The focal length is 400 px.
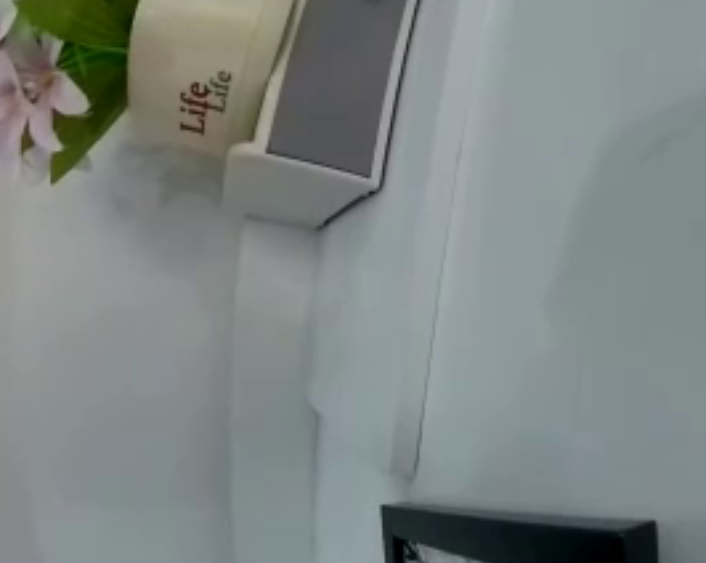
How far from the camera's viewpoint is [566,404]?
0.345 feet

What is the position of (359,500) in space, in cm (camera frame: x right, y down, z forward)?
(-0.1, 14.3, 24.4)

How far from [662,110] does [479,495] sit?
0.479 feet

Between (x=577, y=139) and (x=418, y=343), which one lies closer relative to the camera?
(x=577, y=139)

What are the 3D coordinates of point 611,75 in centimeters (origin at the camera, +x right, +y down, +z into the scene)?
(7.7, -7.4, 11.7)

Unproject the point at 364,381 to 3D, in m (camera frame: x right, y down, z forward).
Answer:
(0.005, 0.054, 0.222)

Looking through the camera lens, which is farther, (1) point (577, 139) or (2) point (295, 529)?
(2) point (295, 529)

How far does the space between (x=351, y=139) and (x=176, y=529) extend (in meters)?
0.364

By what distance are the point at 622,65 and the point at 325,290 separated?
0.247 metres

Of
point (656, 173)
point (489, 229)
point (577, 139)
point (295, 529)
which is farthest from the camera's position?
point (295, 529)

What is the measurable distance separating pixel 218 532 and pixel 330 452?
0.159 meters

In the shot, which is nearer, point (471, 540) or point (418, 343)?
point (471, 540)

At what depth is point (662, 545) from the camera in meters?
0.063

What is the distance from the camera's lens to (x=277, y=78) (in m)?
0.222

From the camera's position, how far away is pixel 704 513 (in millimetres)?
56

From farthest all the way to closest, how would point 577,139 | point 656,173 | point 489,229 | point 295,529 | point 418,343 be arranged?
point 295,529, point 418,343, point 489,229, point 577,139, point 656,173

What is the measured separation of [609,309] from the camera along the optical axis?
3.91 inches

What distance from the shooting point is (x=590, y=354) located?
0.333ft

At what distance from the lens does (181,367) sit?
0.356 metres

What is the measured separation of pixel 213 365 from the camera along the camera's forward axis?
36.4cm

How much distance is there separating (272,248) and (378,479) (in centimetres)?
21.3

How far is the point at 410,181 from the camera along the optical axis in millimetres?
209

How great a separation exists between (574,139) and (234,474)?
351 millimetres
